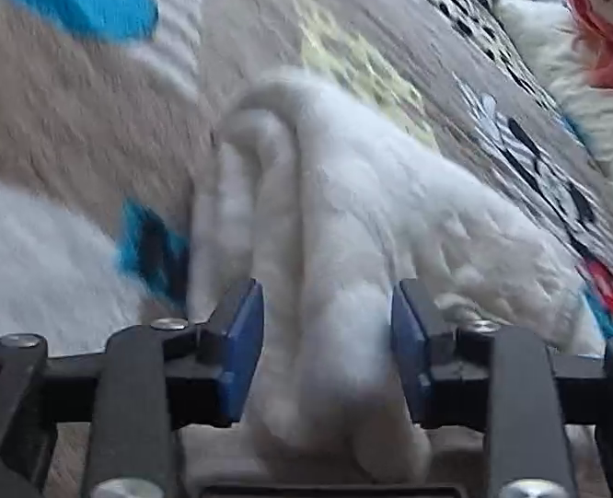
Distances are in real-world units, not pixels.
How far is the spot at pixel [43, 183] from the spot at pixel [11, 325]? Roughly 0.054 metres.
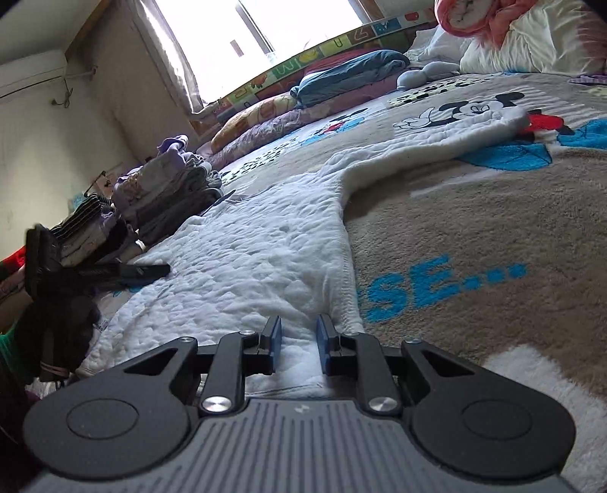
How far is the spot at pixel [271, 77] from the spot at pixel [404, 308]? Roughly 1.853 metres.
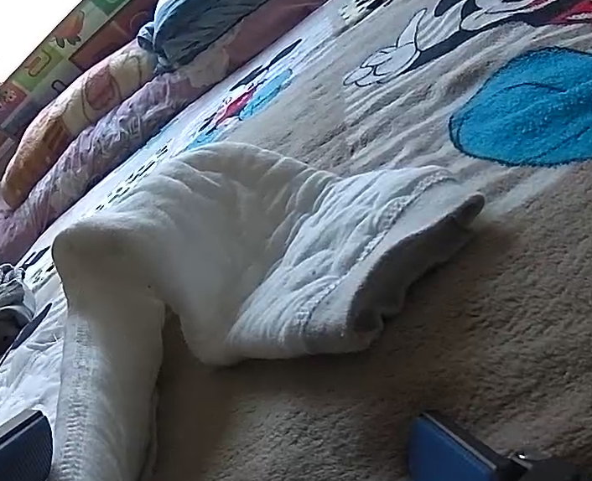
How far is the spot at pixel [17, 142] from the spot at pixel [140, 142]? Roughly 0.782 metres.
